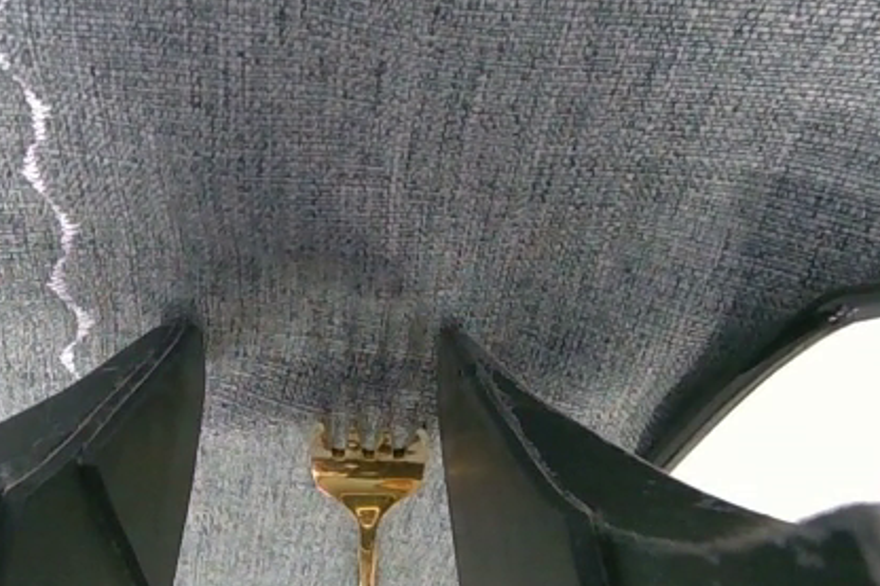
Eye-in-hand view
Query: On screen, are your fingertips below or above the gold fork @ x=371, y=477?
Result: Above
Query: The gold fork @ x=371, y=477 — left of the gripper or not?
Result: No
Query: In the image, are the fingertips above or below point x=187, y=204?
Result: Below
